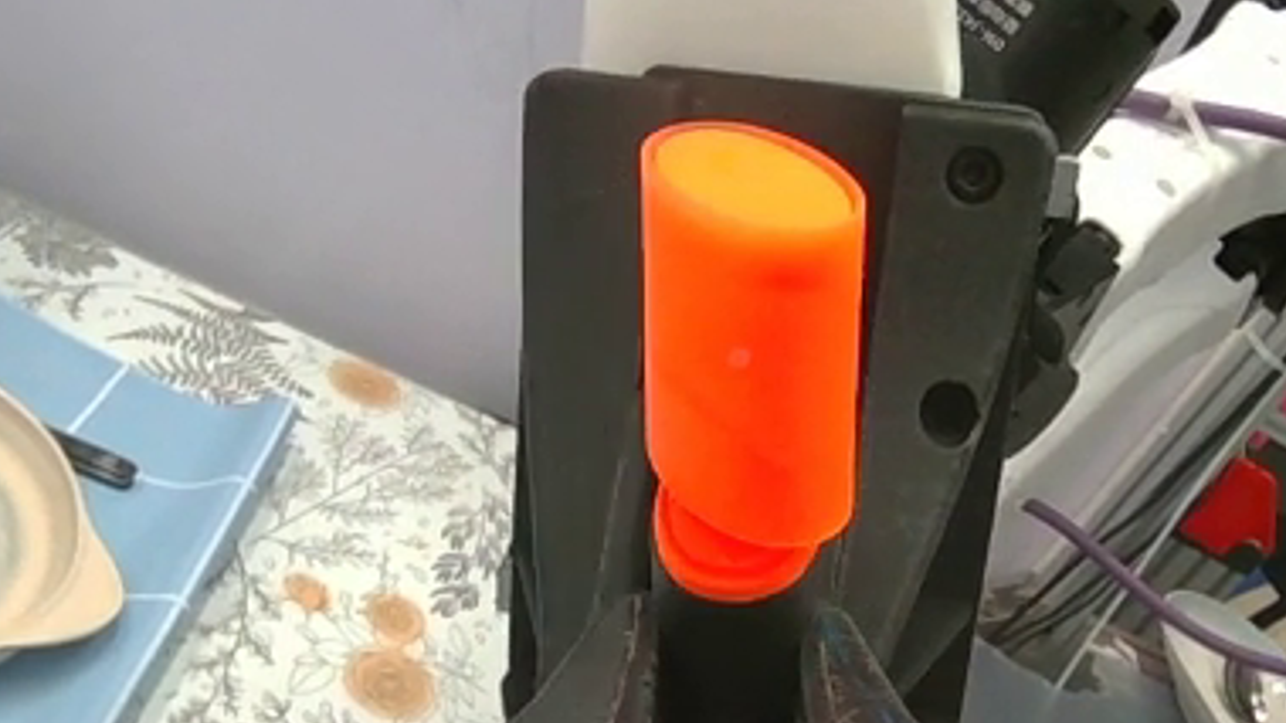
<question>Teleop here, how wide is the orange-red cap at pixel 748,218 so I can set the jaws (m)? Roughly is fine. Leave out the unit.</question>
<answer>0.02</answer>
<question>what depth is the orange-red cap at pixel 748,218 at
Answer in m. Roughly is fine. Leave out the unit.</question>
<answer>0.11</answer>
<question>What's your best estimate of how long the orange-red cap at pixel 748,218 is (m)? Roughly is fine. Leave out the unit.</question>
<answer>0.04</answer>
